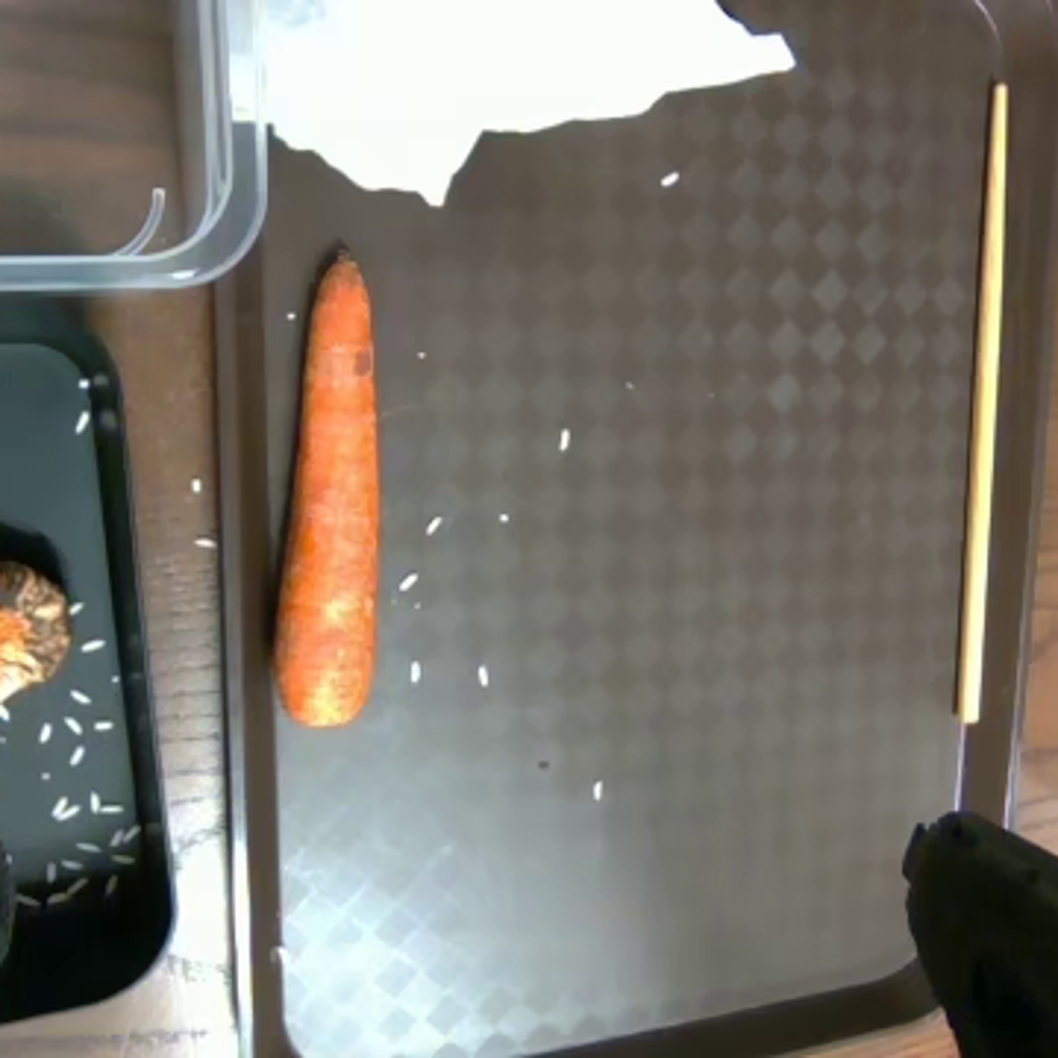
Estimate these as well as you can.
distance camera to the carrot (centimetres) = 27.5
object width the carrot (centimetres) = 2.4
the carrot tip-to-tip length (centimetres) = 14.0
